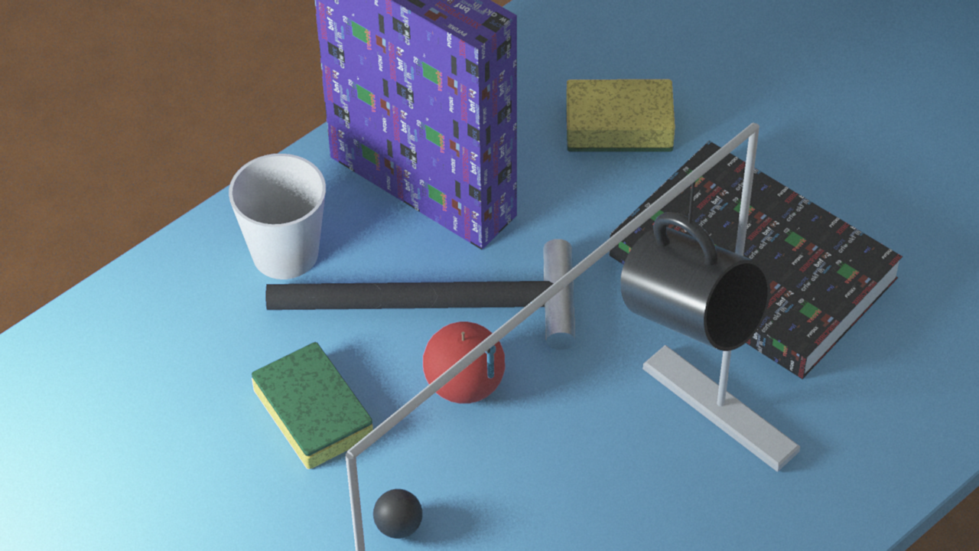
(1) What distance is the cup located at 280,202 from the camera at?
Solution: 2.12 m
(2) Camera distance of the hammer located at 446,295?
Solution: 2.07 m
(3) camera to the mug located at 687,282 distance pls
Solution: 1.74 m
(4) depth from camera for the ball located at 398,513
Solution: 1.90 m
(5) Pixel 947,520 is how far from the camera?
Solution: 2.66 m
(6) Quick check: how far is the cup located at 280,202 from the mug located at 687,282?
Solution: 0.53 m
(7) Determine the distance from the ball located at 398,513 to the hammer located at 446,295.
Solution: 0.25 m
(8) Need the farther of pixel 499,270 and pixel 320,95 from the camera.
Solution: Pixel 320,95
